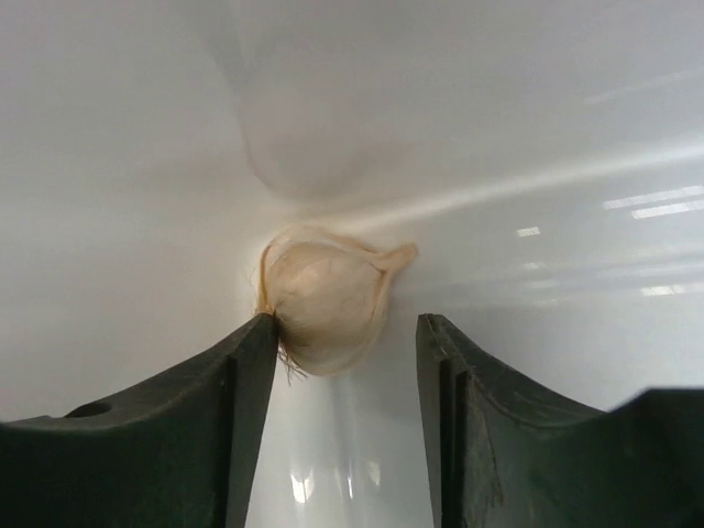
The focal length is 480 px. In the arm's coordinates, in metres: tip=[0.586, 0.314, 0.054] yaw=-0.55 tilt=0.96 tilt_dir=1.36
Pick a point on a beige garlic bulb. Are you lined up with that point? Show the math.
Beige garlic bulb: pixel (325, 281)
Where the gripper would land if it went straight down: (362, 320)
Error right in the image ~ -0.011 m
Error up in the image ~ 0.012 m
Image right, in the arm's axes = (cos(yaw), sin(yaw)) = (cos(-0.55), sin(-0.55)) = (0.853, -0.523)
Image up, in the arm's axes = (-sin(yaw), cos(yaw)) = (0.523, 0.853)
Move = error right * image right + error up * image up = -0.011 * (0.853, -0.523) + 0.012 * (0.523, 0.853) = (-0.003, 0.016) m
New position = tip + move = (0.586, 0.314) + (-0.003, 0.016) = (0.583, 0.330) m
Length of the move = sqrt((-0.003)**2 + 0.016**2) = 0.016 m
Lined up (within 0.02 m)? 0.016 < 0.02, so yes
